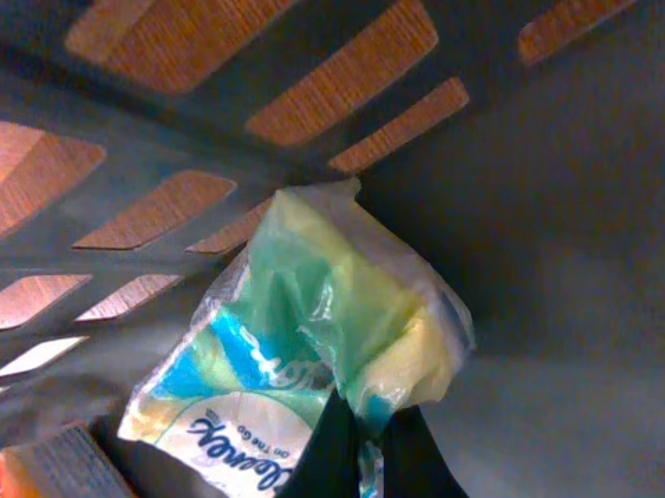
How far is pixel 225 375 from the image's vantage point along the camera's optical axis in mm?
102

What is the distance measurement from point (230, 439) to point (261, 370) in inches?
0.82

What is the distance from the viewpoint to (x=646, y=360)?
0.315 ft

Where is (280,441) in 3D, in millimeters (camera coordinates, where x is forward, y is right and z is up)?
(103, -12, -44)

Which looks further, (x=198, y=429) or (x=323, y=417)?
(x=198, y=429)

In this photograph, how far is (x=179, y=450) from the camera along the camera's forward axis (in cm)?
10.8

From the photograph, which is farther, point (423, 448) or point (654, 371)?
point (654, 371)

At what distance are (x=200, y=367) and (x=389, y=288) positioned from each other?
48 mm

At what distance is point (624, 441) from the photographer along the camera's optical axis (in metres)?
0.100

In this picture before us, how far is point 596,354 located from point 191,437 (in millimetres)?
97

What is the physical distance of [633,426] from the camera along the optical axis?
0.324 feet

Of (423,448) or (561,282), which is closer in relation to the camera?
(423,448)

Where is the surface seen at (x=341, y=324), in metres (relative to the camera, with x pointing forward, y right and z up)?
(0.086, 0.002, -0.014)

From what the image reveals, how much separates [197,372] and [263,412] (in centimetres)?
1.7

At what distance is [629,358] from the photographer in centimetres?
9.8

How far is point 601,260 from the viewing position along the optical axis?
9.7 cm

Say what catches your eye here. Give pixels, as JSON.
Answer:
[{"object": "green-and-yellow plastic packet", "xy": [327, 311]}]

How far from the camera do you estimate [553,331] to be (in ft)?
0.342
